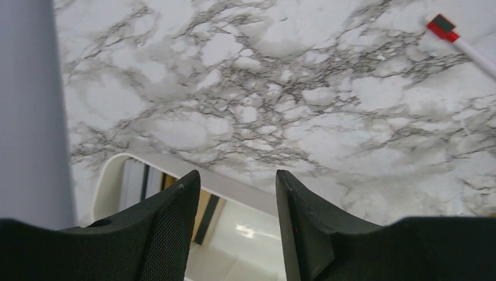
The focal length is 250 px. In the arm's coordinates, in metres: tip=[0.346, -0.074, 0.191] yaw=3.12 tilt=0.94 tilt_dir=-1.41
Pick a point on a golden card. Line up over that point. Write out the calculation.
Golden card: pixel (205, 202)
Going straight down, the gripper lands at: (275, 163)
Error right in the image ≈ -0.091 m
Error up in the image ≈ -0.050 m
Image right, in the arm's axes = (cos(yaw), sin(yaw)) = (cos(3.12), sin(3.12)) = (-1.000, 0.022)
Image up, in the arm's axes = (-sin(yaw), cos(yaw)) = (-0.022, -1.000)
Move = error right × image right + error up × image up = -0.091 × (-1.000, 0.022) + (-0.050) × (-0.022, -1.000) = (0.092, 0.048) m
New position = tip + move = (0.346, -0.074) + (0.092, 0.048) = (0.438, -0.026) m
Distance to move = √(0.092² + 0.048²) = 0.104 m
Lined up before moving (within 0.02 m)? 0.104 ≥ 0.02, so no
